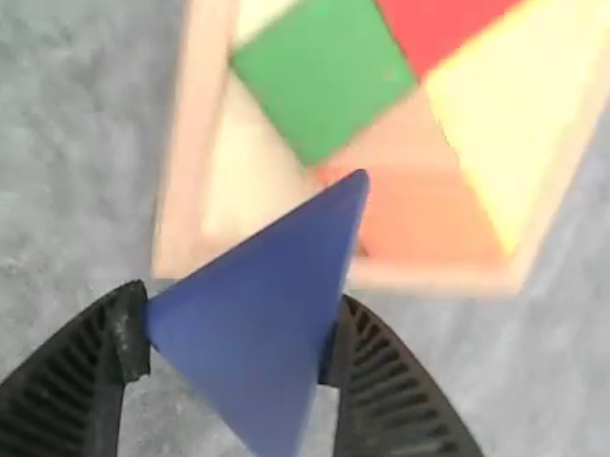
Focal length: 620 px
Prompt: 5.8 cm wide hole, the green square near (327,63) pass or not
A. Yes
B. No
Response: A.

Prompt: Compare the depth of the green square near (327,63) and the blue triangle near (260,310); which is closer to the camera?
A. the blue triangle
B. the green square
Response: A.

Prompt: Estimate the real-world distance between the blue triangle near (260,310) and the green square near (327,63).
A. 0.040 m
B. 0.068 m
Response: B.

